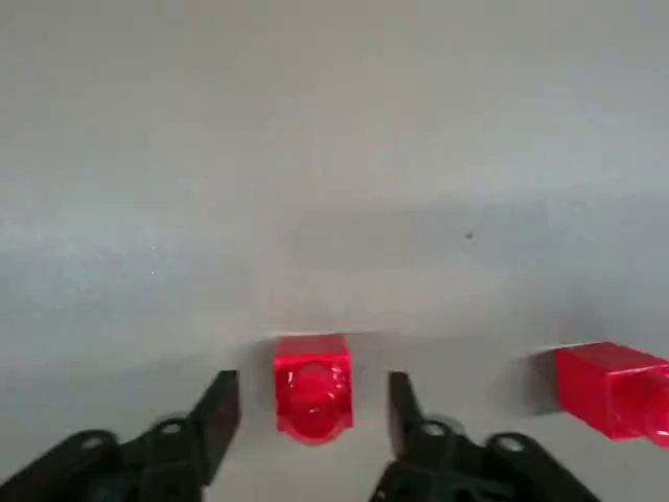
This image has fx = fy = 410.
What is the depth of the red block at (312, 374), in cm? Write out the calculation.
Real size ≈ 4.8 cm
Edges: (311, 336), (316, 443)
Size in the image = √((316 − 311)² + (443 − 336)²) = 107 px
Depth = focal length × real size / size in the image = 410 × 4.8 / 107 = 18.4 cm
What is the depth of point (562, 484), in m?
0.084
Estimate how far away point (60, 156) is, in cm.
19.0
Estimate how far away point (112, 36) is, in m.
0.191
